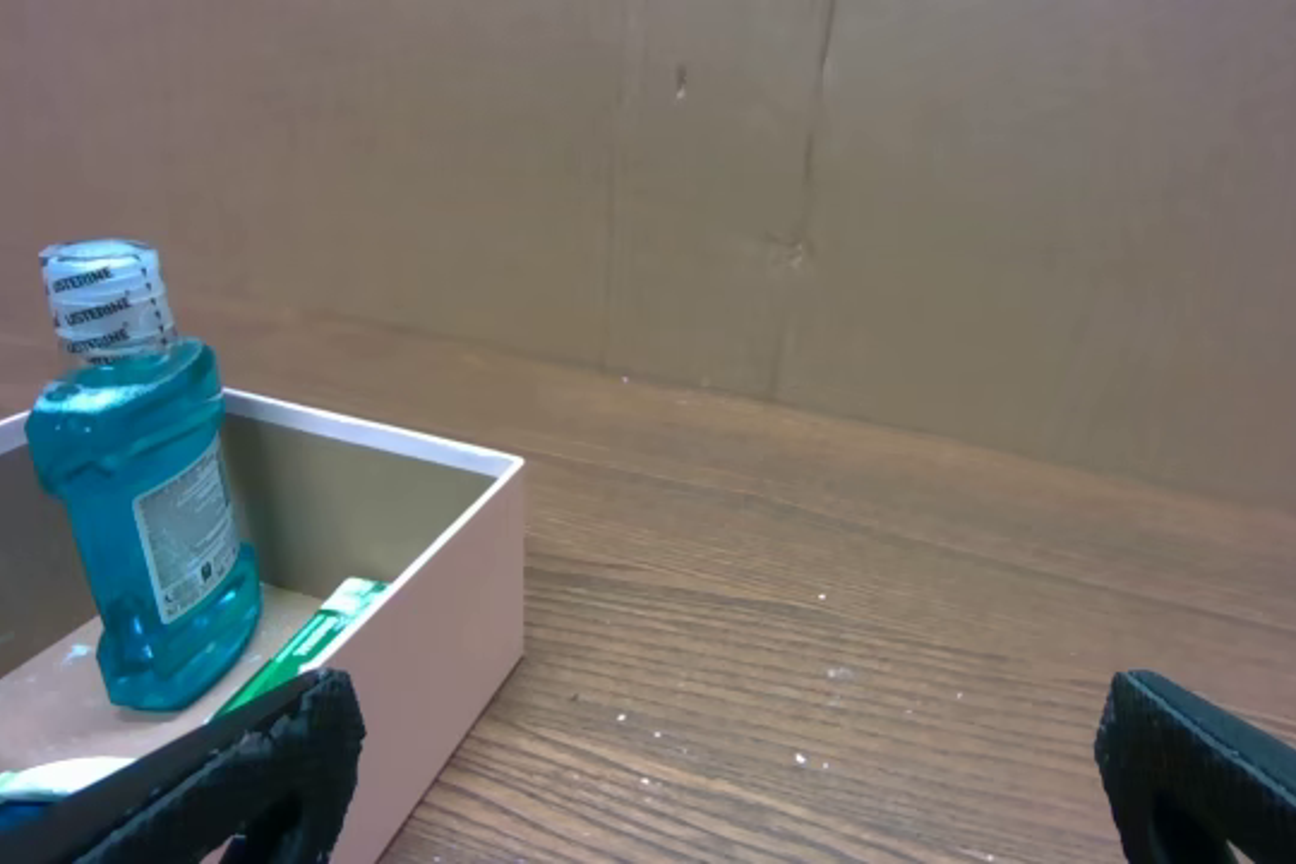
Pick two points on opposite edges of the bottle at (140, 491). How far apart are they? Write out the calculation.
Physical size ≈ 17.6 cm
Opposite edges: (90, 241), (183, 707)
Size in pixels = √((183 - 90)² + (707 - 241)²) = 475 px
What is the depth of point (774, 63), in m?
0.533
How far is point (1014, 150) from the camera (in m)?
0.519
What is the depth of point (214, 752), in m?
0.071
